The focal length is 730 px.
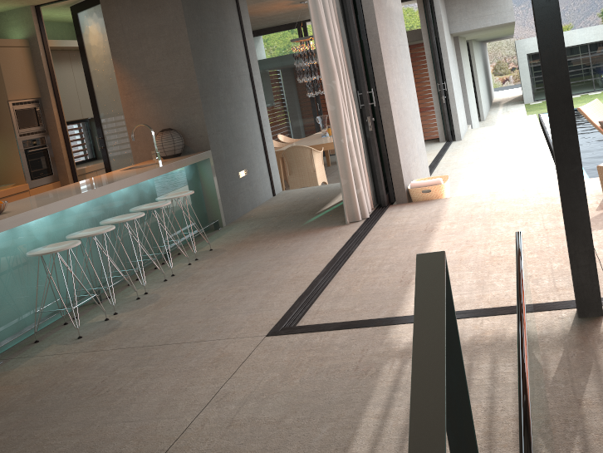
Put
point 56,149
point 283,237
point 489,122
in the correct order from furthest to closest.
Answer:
point 489,122, point 56,149, point 283,237

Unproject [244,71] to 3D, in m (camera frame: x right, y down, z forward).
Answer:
(-0.77, -2.08, 9.80)

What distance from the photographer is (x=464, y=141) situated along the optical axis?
15.4 m

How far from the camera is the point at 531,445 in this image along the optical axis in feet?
2.75

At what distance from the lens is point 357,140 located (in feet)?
24.8

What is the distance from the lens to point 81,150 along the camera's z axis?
11.0m

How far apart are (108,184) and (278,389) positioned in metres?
3.34

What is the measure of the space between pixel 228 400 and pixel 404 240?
2.99 meters

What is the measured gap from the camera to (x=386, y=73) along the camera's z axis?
7791 mm

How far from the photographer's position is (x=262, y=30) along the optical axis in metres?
17.2

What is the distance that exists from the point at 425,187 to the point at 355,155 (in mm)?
987

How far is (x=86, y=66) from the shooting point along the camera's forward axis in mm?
9296

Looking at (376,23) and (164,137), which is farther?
(164,137)

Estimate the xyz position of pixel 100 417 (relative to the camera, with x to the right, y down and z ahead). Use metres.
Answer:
(-0.99, 0.94, 3.76)

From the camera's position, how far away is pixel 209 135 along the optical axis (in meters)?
8.49

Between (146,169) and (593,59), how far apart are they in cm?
2773

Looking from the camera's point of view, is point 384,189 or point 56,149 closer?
point 384,189

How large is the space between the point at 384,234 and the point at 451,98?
9685 mm

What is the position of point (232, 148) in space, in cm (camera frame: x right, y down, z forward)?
(-85, -97, 911)

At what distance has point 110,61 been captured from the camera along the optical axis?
8907mm

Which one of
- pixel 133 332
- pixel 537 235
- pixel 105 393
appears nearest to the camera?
pixel 105 393

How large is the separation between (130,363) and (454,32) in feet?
45.9

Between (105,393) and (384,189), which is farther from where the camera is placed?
(384,189)
